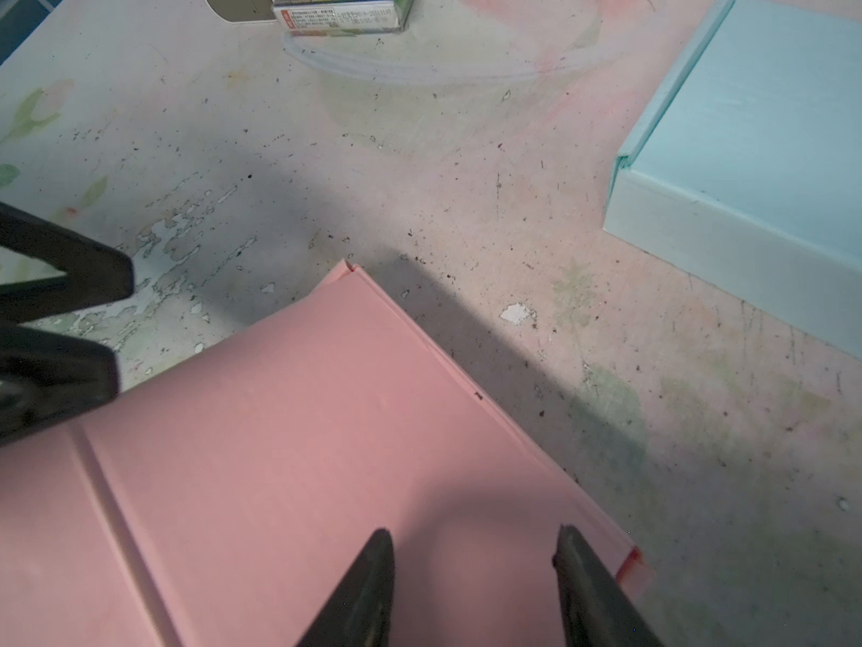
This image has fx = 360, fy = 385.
Question: For alignment with the light blue box at [797, 169], would you move the gripper left or right? Use a full sentence.
Answer: Relative to my fingers, the light blue box at [797, 169] is on my right.

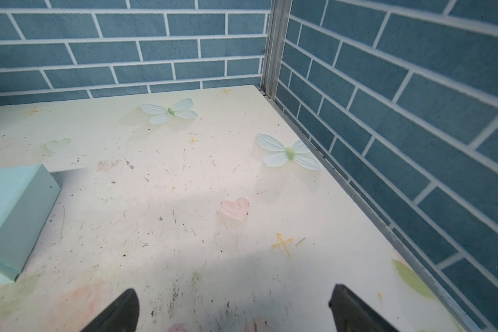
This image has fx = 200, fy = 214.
Question: For alignment with the light blue box at [0, 204], would you move the gripper left or right? Use a full sentence.
Answer: Relative to my fingers, the light blue box at [0, 204] is on my left.

